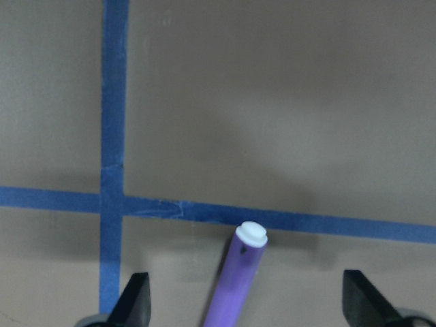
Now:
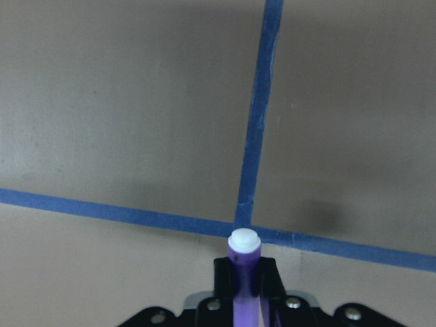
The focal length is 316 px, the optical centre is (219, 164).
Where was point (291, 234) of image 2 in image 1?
[177, 202]
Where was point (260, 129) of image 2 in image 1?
[121, 60]
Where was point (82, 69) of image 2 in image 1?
out of view
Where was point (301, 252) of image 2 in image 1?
[193, 223]
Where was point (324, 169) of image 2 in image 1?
[216, 116]
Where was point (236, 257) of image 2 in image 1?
moved
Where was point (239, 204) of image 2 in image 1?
[104, 167]
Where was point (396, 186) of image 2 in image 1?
[308, 135]
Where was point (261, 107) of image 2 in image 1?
[118, 25]
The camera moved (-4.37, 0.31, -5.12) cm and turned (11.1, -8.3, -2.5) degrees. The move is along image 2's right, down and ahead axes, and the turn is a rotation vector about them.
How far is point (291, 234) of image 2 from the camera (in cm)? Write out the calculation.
Match in image 1: (177, 202)
Lens distortion: small
Corrected for the turn = (177, 202) rotated by (-11.1, 8.3, 2.5) degrees = (219, 265)
Disparity in x = 219 - 291 = -72 px
Pixels from centre = 219 - 219 = 0 px
Depth = (focal length * move right - pixels from centre * move ahead) / disparity = (316 * (-4.37) - 0 * (-5.12)) / (-72) = (-1380.92 - 0) / (-72) = -1380.92 / (-72) = 19.2 cm
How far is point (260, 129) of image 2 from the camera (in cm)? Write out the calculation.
Match in image 1: (121, 60)
Lens distortion: small
Corrected for the turn = (121, 60) rotated by (-11.1, 8.3, 2.5) degrees = (175, 124)
Disparity in x = 175 - 260 = -85 px
Pixels from centre = 175 - 219 = -44 px
Depth = (focal length * move right - pixels from centre * move ahead) / disparity = (316 * (-4.37) - (-44) * (-5.12)) / (-85) = (-1380.92 - 225.28) / (-85) = -1606.2 / (-85) = 18.9 cm
